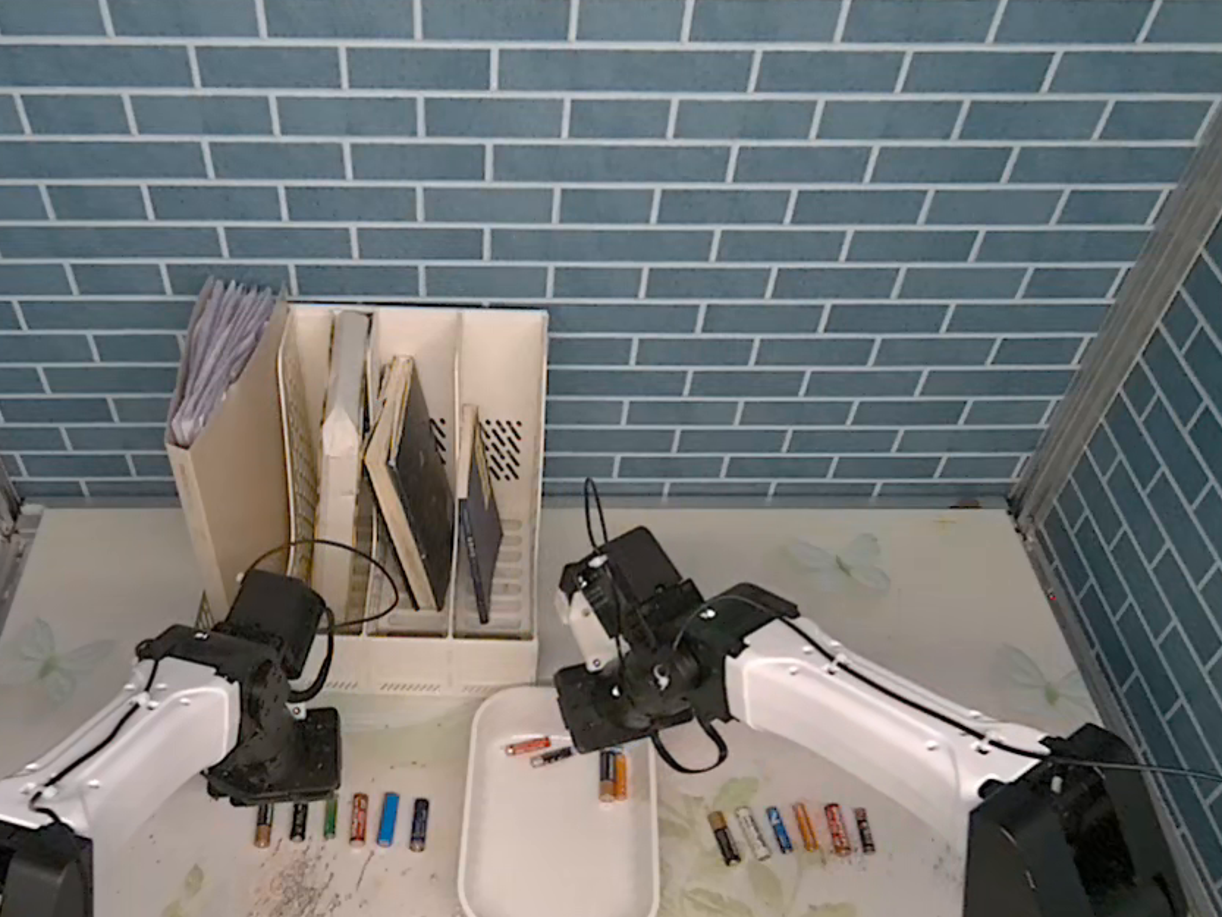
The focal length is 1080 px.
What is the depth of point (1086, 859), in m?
0.547
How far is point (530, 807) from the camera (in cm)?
99.6
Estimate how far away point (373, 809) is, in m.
0.987
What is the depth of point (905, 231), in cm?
101.2
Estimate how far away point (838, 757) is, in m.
0.608
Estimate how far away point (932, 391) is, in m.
1.155
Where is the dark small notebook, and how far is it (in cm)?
(481, 531), 119.8 cm
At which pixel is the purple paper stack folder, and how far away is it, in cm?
(235, 317), 96.7 cm
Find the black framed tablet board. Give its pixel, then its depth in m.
(410, 484), 0.993 m
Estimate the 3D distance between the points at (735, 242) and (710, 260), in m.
0.035
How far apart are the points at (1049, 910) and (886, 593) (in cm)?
71.7
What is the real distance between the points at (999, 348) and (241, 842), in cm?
90.5
